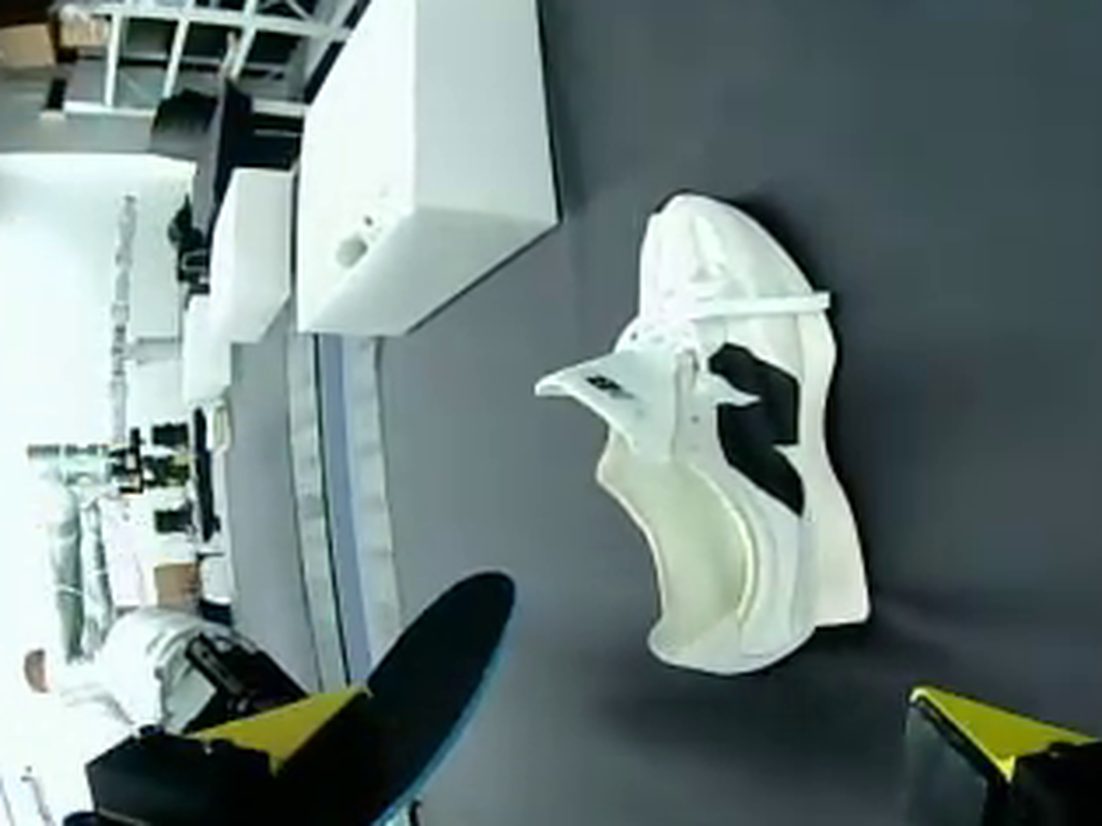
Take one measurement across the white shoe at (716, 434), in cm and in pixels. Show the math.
True span ~ 14.3 cm
Endpoints: (600, 486), (831, 383)
Apparent span = sqrt((831 - 600)**2 + (486 - 383)**2) = 253 px
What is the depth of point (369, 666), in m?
1.136
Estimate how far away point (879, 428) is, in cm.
39.7
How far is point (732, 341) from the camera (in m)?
0.403
